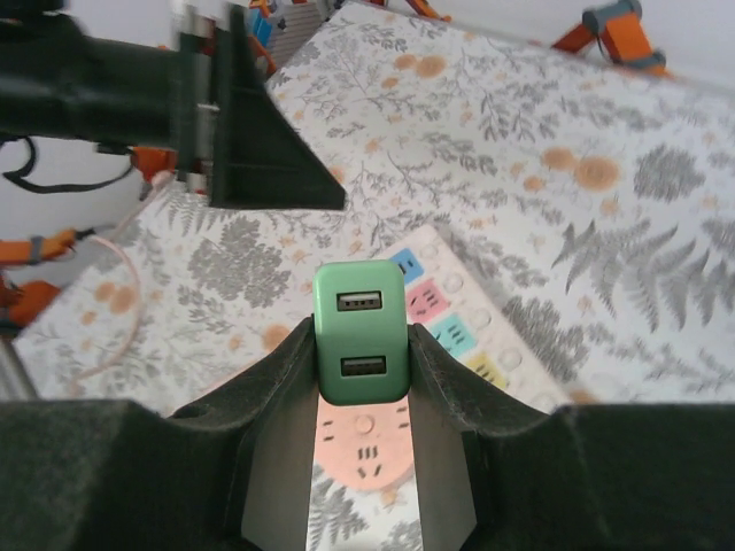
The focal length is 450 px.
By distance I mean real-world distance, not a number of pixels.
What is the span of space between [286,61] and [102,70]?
0.52m

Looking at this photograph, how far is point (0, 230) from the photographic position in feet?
1.95

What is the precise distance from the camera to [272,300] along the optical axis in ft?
1.64

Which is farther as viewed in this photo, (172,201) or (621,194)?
(172,201)

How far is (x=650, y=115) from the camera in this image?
45.1 centimetres

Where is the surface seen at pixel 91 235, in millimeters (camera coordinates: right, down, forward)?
(-424, -58, 683)

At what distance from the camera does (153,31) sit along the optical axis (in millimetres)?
606

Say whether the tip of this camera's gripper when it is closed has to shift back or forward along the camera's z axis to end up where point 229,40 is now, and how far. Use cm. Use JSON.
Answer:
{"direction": "forward", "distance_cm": 7.0}

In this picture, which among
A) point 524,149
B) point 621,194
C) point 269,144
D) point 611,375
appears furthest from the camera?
point 524,149

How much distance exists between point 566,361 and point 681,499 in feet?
1.24

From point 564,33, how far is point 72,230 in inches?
28.23

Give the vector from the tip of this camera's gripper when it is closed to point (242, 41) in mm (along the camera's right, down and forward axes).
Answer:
(-62, -135, 75)

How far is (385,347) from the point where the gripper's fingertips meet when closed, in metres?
0.03

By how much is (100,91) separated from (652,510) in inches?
11.06

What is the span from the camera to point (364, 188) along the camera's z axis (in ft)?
1.73

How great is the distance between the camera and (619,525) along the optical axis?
29 millimetres

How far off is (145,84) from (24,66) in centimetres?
5.3

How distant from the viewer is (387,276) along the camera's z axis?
0.413ft

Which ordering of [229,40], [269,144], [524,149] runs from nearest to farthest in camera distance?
[229,40], [269,144], [524,149]

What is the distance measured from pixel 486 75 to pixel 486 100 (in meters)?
0.04

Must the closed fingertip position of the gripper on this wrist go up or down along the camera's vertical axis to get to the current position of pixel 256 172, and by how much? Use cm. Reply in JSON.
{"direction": "up", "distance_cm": 7.7}

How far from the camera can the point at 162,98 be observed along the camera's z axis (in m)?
0.24

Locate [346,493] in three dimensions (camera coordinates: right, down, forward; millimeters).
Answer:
(-20, 187, 384)

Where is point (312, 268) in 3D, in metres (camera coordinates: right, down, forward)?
(-0.063, -0.006, 0.502)

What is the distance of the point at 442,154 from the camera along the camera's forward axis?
1.687 feet

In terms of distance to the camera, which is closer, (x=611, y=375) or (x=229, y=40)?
(x=229, y=40)

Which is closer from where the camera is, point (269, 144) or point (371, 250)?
point (269, 144)
